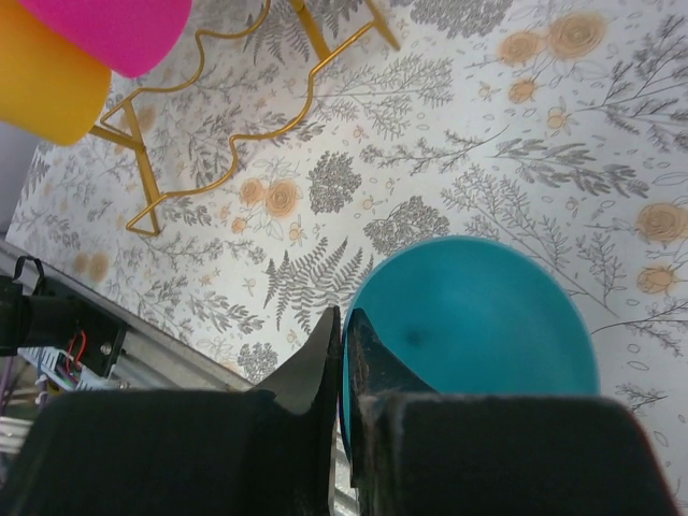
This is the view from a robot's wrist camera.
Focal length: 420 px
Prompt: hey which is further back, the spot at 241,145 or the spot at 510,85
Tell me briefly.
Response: The spot at 241,145 is the more distant one.

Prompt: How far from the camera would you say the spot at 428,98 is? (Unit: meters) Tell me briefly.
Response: Roughly 0.371 m.

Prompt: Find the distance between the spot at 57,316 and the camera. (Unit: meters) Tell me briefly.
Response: Close to 0.500 m.

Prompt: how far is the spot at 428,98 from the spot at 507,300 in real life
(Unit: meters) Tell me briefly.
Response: About 0.262 m, straight-line.

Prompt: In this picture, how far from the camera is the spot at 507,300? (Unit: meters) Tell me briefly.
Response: I'd estimate 0.165 m.

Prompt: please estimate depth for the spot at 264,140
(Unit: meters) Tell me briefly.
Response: 0.449 m.

